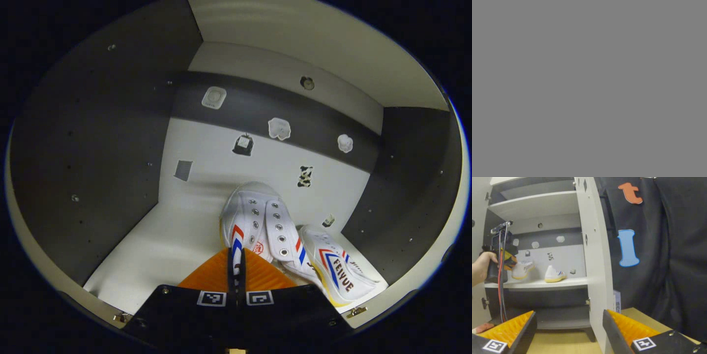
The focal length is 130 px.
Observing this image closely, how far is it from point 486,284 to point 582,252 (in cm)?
56.6

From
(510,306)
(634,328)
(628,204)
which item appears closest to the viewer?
(634,328)

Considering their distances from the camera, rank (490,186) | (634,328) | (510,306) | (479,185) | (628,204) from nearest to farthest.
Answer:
(634,328), (479,185), (490,186), (510,306), (628,204)

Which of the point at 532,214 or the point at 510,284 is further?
the point at 532,214

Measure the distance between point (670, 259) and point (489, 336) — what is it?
119.2 cm

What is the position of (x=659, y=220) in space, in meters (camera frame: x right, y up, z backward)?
(0.604, 0.403, -0.926)

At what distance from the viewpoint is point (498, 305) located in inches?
20.13

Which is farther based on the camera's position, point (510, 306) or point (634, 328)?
point (510, 306)

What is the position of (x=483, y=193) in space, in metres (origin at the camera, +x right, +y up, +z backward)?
(-0.487, 0.385, -0.364)

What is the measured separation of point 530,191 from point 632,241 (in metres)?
0.802

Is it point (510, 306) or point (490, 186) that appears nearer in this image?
point (490, 186)

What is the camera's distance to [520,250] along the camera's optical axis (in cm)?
72.1

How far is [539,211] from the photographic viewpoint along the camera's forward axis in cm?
66.2

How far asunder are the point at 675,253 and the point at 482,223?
130.0 centimetres

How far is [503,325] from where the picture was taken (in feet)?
0.307

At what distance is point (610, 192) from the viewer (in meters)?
0.918

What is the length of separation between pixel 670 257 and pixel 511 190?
1290 mm

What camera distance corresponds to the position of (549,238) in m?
0.750

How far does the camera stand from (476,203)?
0.336 metres

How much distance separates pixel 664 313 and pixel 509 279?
1303 mm

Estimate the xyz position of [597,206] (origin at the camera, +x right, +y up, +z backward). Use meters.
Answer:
(0.021, 0.138, -0.247)

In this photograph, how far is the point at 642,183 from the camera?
0.932m

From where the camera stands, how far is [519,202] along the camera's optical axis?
506 mm
